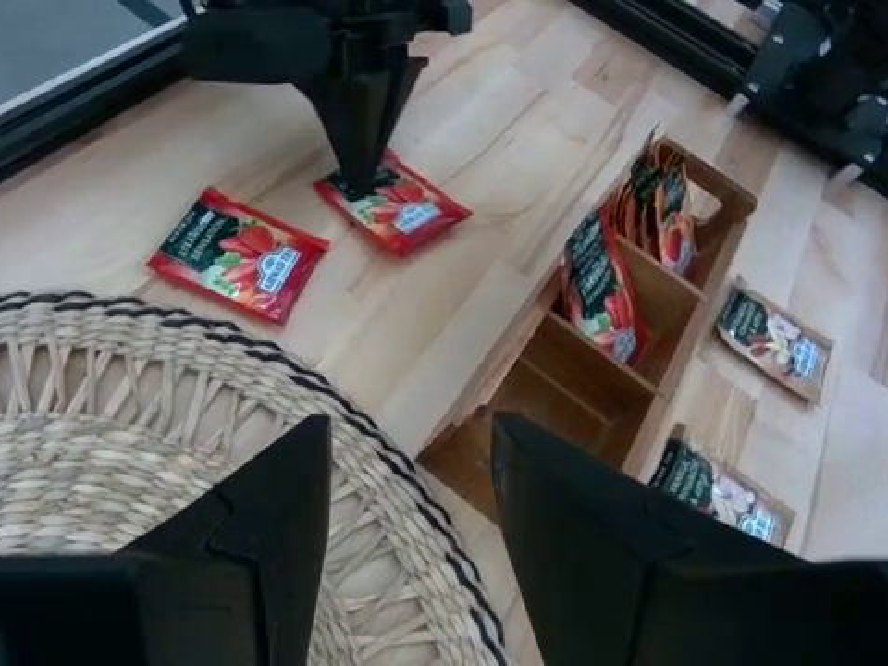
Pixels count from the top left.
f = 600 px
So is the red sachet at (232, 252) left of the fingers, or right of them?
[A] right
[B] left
[B] left

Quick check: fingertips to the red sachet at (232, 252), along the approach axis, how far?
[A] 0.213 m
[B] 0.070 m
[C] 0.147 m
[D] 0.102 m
[A] 0.213 m

